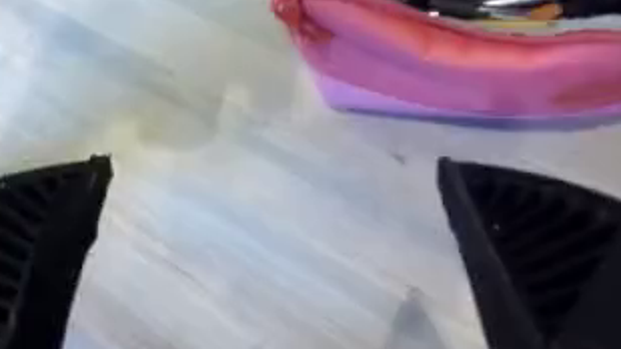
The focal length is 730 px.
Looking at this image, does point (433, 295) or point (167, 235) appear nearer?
point (433, 295)

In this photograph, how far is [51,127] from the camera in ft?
1.790

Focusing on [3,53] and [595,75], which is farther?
[3,53]

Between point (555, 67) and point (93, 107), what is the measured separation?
333mm

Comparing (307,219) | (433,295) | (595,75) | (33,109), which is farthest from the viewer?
(33,109)

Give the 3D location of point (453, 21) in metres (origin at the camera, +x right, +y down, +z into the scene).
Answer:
(0.072, -0.078, 0.372)

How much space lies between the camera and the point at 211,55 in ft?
1.669

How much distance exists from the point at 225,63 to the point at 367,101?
119mm

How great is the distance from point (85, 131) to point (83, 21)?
0.093m

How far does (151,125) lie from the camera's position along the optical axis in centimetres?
51.2

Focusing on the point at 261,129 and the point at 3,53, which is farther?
the point at 3,53

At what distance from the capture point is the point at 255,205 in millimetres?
470

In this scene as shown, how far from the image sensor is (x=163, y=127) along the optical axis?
20.02 inches

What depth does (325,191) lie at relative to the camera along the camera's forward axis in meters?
0.455

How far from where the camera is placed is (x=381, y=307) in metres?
0.427

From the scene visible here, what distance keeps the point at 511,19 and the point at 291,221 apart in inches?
6.95

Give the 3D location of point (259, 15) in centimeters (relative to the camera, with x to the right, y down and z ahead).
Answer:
(-3.6, -11.1, 50.2)

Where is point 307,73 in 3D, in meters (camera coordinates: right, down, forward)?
(-0.002, -0.067, 0.478)

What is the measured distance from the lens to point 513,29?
36.5 cm

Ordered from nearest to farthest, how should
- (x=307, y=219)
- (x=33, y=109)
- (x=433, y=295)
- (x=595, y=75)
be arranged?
(x=595, y=75) < (x=433, y=295) < (x=307, y=219) < (x=33, y=109)

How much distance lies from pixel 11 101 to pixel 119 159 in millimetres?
123

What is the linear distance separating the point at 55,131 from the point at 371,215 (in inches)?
10.12

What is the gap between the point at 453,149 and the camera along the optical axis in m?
0.432
